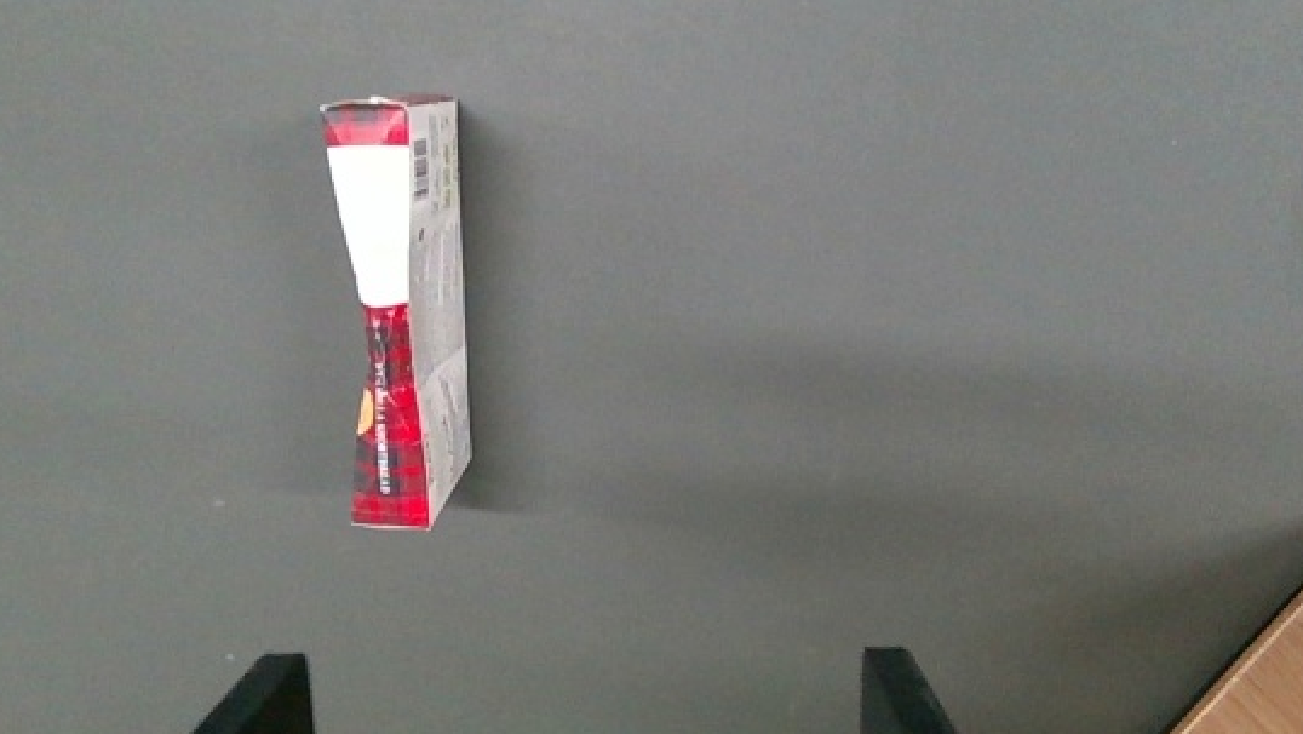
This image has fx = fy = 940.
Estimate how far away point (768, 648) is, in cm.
59.4
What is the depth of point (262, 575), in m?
0.603
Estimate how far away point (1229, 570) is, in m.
0.558
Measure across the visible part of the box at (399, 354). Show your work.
Physical span ≈ 21.4 cm
Endpoints: (389, 97), (406, 527)
Span in pixels = √((406 − 389)² + (527 − 97)²) = 430 px
